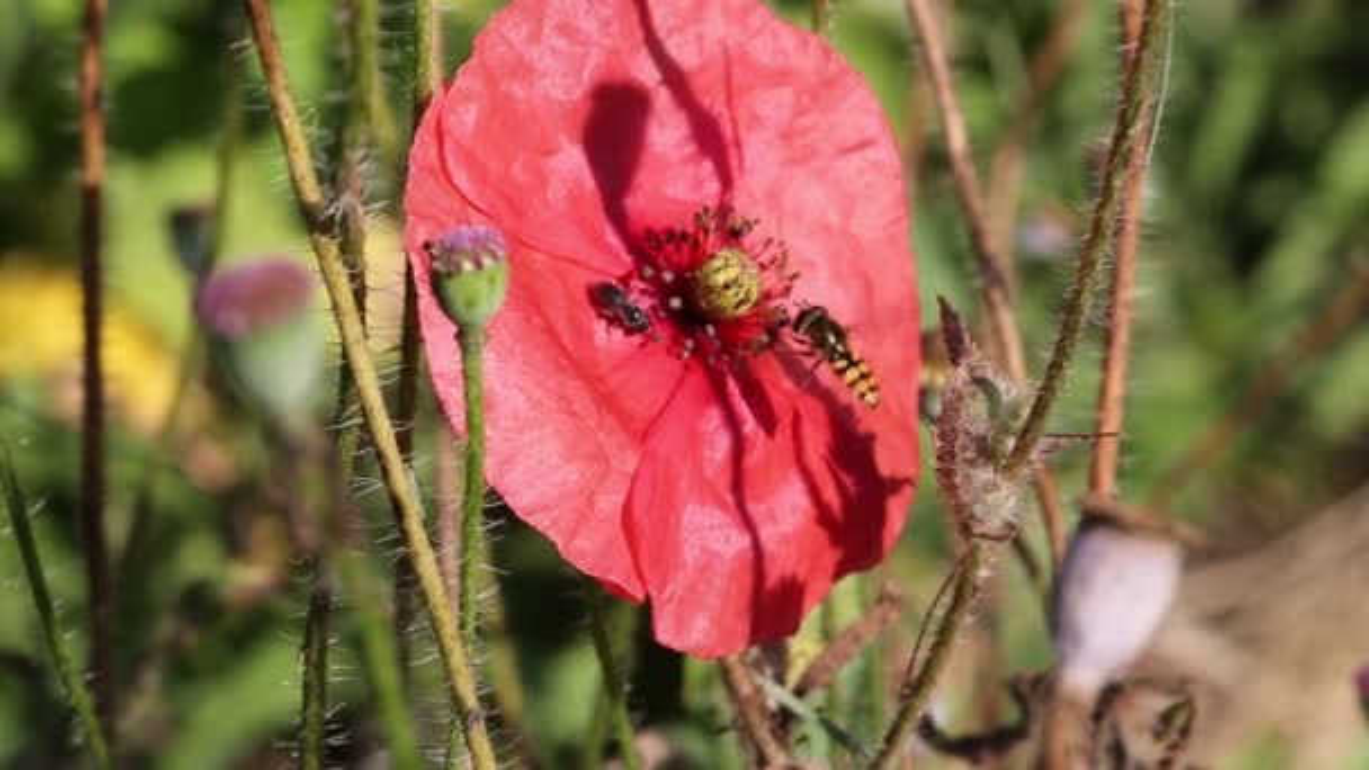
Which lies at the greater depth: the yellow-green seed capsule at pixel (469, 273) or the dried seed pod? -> the dried seed pod
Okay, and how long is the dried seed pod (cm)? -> ~1.7 cm
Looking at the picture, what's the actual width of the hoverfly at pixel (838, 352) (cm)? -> ~0.3 cm
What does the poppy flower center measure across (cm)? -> ~2.0 cm
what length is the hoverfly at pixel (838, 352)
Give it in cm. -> ~1.2 cm
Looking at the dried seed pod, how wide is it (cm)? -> ~1.0 cm
